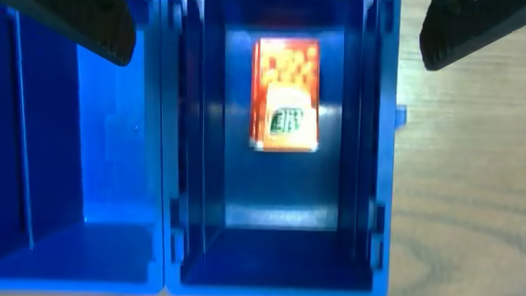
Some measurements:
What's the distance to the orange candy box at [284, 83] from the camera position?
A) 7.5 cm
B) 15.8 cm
B)

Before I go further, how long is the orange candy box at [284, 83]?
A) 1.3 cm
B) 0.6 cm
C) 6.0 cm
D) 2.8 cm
C)

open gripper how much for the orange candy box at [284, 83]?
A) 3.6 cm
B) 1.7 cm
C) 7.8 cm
A)

